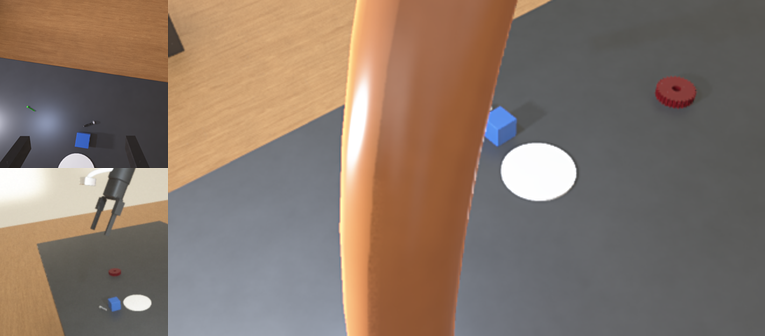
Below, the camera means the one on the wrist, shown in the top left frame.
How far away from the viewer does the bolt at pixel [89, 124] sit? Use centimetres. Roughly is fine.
42
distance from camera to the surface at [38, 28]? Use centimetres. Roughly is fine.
129
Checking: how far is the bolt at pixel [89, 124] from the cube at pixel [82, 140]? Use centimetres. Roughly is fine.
5
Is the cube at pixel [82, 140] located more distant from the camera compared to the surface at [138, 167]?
Yes
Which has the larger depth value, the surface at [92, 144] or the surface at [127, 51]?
surface at [127, 51]
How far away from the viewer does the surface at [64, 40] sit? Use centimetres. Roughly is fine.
125
